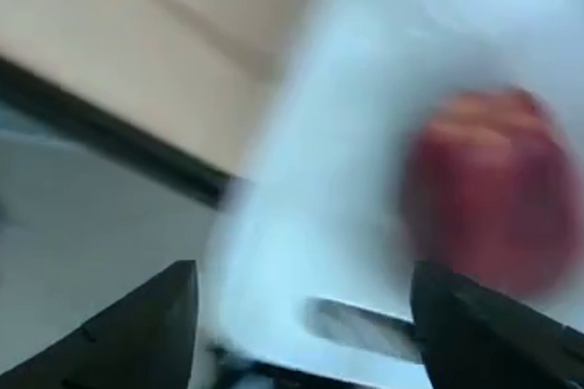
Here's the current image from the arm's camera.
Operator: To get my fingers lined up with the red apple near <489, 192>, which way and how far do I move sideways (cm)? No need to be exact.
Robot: right: 7
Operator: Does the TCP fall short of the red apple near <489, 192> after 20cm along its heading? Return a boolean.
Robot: False
